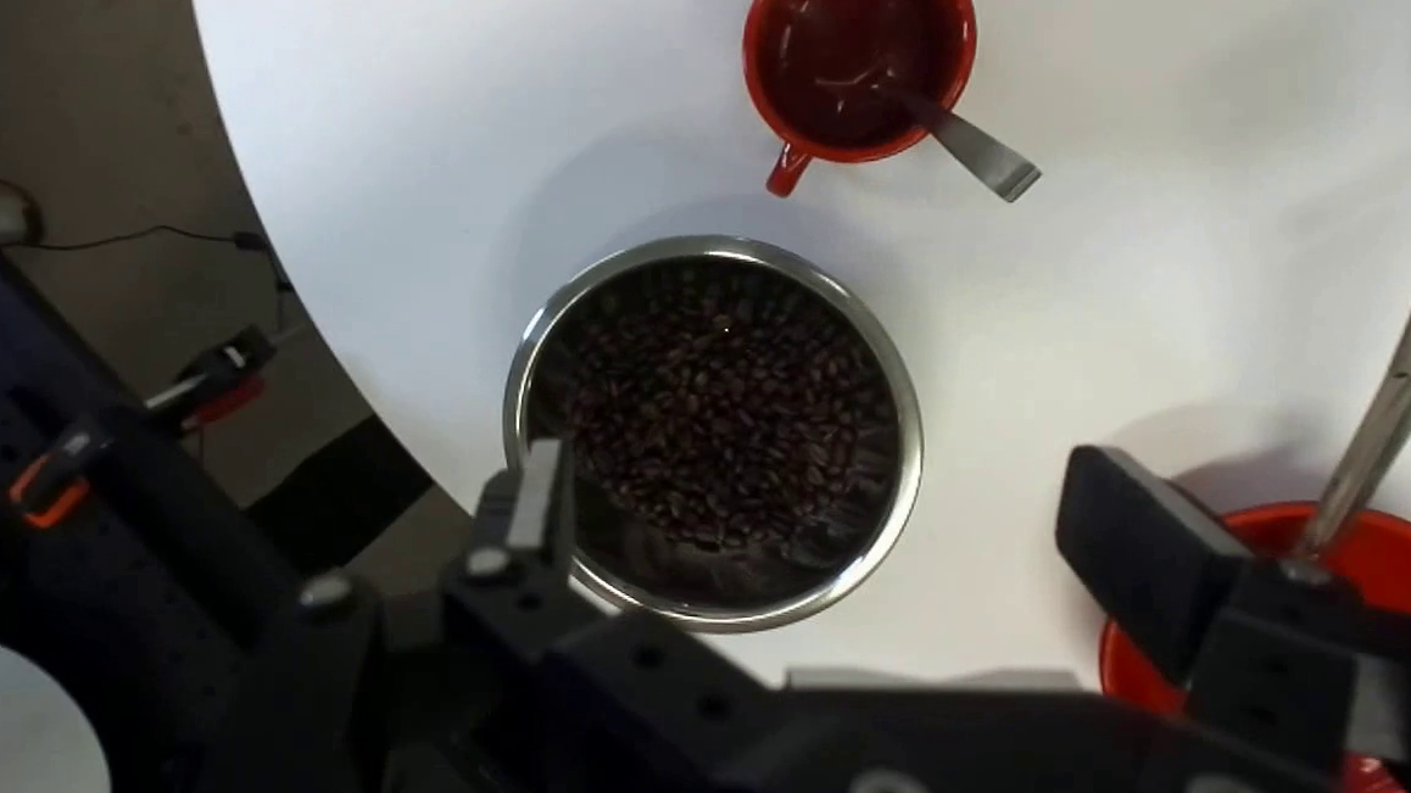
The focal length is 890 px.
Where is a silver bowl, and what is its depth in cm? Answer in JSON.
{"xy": [739, 246], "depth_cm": 40.8}
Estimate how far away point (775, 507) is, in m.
0.473
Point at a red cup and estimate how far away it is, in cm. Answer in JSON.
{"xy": [864, 12], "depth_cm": 42.9}
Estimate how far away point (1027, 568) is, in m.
0.503
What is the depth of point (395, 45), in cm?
49.0
